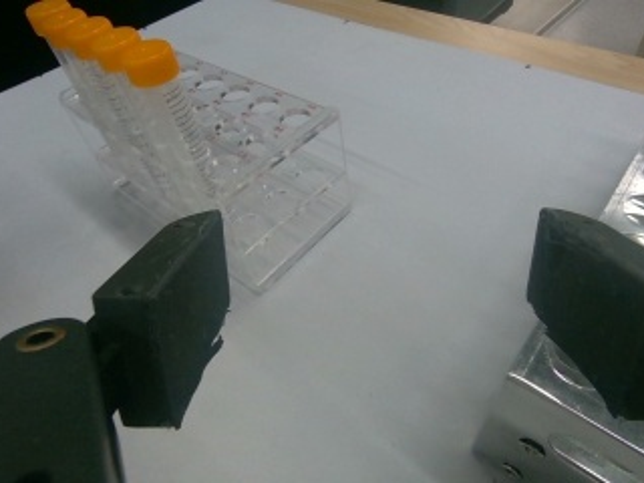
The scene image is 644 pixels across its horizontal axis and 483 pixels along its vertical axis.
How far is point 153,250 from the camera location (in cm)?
8.5

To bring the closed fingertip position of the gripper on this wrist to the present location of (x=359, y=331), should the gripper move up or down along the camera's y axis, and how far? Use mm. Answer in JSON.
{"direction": "down", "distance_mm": 38}

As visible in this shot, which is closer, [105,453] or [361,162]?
[105,453]

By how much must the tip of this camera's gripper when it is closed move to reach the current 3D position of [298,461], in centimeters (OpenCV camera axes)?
(-2.5, 8.5, 7.0)

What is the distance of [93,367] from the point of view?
0.063 metres

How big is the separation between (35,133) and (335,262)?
0.301m

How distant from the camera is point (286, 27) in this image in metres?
0.468

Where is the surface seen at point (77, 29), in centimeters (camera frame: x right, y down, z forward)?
(-11.0, -9.6, 20.3)

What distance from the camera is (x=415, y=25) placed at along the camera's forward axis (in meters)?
0.481

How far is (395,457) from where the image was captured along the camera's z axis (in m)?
0.177

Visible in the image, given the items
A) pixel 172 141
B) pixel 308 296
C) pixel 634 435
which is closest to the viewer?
pixel 634 435

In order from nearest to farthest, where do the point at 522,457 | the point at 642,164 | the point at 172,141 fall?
the point at 522,457 → the point at 642,164 → the point at 172,141

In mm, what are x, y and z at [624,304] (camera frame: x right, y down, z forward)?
(49, 10, 68)

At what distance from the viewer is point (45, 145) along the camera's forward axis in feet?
1.208

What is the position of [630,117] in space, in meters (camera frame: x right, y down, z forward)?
(0.222, -0.089, 0.299)

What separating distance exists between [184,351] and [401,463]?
0.132 meters

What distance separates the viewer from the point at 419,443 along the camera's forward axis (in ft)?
0.588

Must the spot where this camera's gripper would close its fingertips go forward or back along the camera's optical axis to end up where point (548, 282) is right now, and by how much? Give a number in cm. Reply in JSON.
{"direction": "back", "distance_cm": 2.2}

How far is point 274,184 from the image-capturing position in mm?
299

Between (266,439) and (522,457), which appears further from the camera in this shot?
(266,439)

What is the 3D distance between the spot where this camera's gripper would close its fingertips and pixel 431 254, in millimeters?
140

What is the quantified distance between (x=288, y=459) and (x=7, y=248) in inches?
9.25

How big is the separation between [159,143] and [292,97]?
73mm

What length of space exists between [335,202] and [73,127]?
0.827ft

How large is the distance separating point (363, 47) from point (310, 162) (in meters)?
0.176

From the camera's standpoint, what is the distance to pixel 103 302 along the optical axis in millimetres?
70
